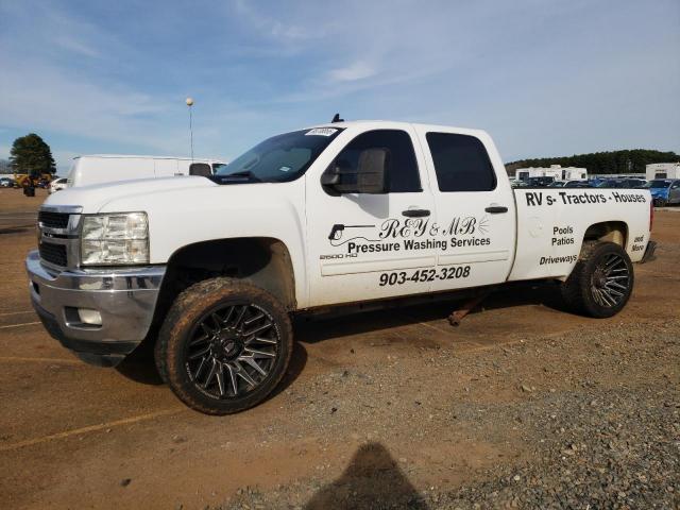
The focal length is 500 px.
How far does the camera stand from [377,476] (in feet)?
8.59

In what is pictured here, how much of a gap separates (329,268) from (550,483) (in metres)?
1.97

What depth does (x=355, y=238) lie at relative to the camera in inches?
150

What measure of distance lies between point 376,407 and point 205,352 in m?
1.20

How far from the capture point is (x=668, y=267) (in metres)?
9.10

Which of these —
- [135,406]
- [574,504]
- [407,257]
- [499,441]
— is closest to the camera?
[574,504]

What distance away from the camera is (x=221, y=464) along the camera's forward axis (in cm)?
275

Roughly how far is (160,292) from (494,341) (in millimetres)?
3084

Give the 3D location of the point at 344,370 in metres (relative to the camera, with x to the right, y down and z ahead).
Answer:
(0.04, 0.94, 4.06)

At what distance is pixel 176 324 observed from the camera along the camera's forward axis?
3.11 metres

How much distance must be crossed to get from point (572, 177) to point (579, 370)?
204 ft

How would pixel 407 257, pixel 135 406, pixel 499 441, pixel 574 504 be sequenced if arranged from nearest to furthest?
pixel 574 504 → pixel 499 441 → pixel 135 406 → pixel 407 257

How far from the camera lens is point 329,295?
3820 millimetres

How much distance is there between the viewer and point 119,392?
145 inches

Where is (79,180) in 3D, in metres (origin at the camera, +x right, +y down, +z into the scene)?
(-7.68, -2.21, 14.70)

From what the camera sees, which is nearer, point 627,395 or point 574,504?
point 574,504

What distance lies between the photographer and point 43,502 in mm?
2453

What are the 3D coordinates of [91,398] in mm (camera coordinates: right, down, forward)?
(-1776, 1030, 3574)

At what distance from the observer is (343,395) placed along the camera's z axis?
358 cm

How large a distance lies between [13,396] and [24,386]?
0.18m

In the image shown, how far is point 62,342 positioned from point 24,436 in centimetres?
58

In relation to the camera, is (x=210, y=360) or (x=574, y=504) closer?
(x=574, y=504)

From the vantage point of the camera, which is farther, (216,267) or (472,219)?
(472,219)
